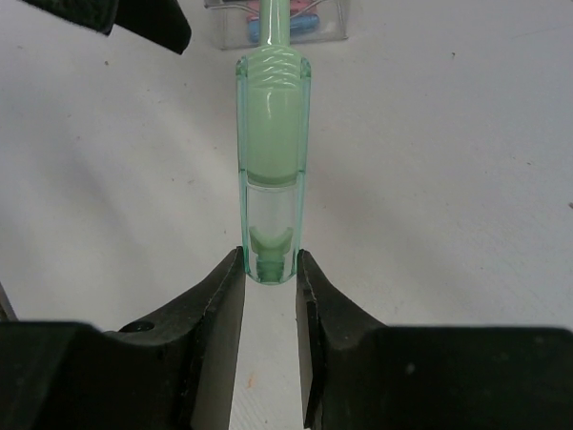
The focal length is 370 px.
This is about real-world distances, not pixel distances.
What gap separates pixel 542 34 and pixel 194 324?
20.87 inches

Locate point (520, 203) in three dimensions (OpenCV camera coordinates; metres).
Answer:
(0.227, -0.011, 0.359)

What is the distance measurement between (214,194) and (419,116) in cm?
23.2

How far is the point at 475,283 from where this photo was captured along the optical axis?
0.33 metres

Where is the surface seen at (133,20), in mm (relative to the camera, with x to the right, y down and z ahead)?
(-77, -98, 187)

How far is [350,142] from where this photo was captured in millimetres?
392

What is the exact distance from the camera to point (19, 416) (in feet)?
0.10

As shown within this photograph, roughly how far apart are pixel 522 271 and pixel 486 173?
0.332 ft

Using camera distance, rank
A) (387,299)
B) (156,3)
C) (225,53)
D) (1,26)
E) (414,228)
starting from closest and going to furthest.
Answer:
(156,3) < (387,299) < (414,228) < (225,53) < (1,26)

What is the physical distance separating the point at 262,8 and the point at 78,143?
0.35 m

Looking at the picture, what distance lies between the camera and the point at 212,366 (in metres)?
0.08

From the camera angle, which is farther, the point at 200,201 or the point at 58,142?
the point at 58,142

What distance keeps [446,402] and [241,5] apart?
508mm

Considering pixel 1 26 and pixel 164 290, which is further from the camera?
pixel 1 26

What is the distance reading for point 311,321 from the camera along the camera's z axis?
0.08 m

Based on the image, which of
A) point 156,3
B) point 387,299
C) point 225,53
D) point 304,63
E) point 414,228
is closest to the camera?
point 304,63

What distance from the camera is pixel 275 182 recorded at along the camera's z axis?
0.13m

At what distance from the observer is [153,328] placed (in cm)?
7.2

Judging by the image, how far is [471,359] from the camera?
0.107 feet

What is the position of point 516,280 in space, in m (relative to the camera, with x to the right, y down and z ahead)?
(0.207, 0.059, 0.333)

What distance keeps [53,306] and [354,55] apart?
1.347ft

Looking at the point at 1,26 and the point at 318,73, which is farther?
the point at 1,26

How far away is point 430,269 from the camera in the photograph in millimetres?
341
